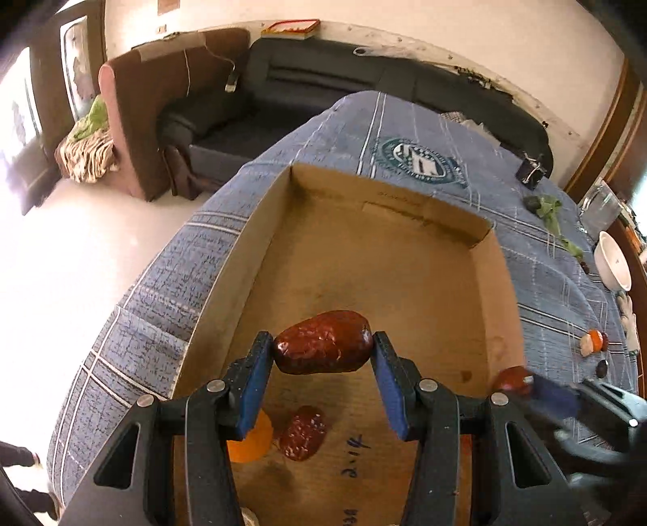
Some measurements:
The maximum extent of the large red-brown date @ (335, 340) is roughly 45mm.
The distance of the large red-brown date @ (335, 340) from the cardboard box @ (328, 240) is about 109mm.
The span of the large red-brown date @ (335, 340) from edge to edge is 27mm.
